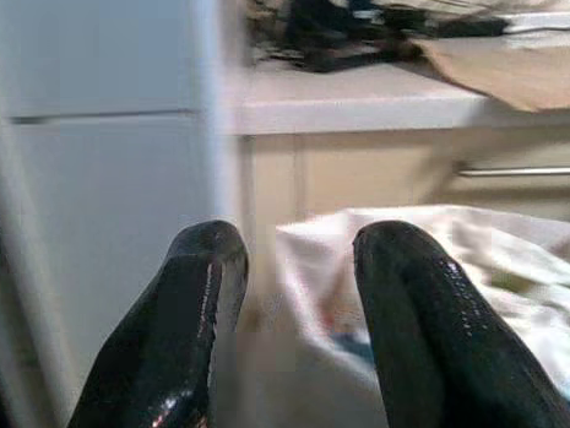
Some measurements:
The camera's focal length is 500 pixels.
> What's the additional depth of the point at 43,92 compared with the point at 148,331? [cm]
Something like 22.9 cm.
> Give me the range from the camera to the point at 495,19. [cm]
Roughly 95.5 cm.
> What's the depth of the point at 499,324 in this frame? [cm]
The point at 499,324 sits about 6.8 cm away.
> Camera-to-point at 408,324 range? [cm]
The camera is 7.4 cm from the point at 408,324.
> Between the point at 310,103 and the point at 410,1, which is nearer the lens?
Closer: the point at 310,103
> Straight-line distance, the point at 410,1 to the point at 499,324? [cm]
Around 100.6 cm, point to point.
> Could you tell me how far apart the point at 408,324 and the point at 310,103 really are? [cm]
Roughly 51.4 cm in a straight line.
